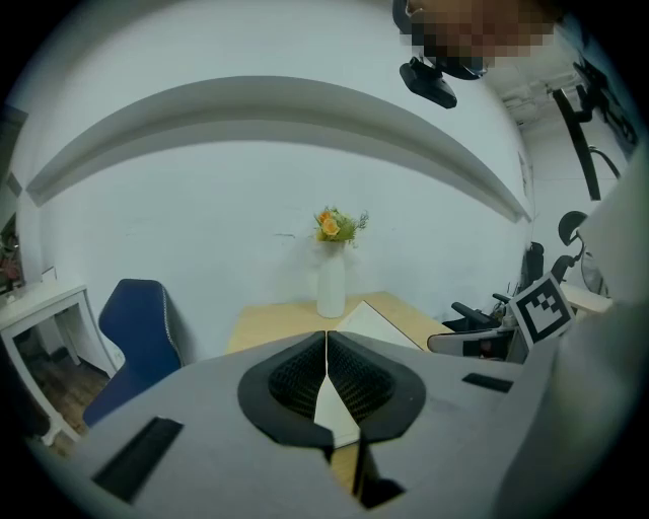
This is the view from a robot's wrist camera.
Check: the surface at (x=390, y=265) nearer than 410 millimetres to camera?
nope
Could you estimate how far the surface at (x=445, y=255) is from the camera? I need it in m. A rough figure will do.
0.75 metres
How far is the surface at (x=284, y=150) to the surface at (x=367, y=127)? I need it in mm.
371 millimetres
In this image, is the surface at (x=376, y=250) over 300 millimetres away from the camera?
yep
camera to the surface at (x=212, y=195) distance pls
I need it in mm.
425 millimetres
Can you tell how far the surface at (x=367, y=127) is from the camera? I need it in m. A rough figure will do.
0.52 metres
